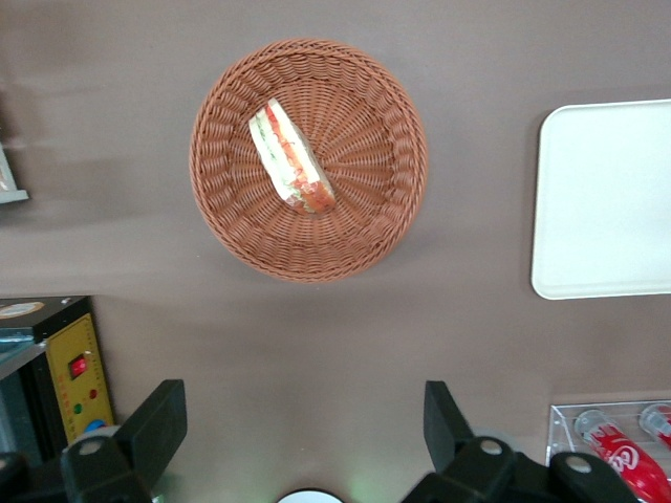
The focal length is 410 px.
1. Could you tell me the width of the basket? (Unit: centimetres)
28.9 cm.
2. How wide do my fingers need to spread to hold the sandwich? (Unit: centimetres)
5.3 cm.
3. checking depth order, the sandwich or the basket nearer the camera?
The sandwich.
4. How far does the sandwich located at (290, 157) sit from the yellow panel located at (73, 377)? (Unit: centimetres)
42.1 cm.
